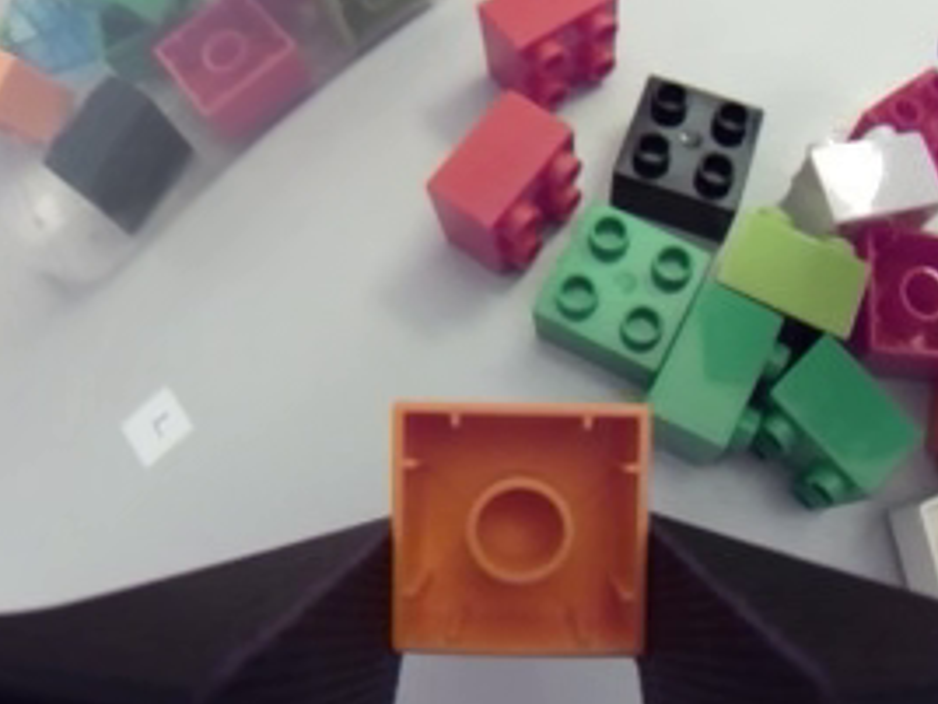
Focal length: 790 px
For the small orange brick, the width is 3.2 centimetres.
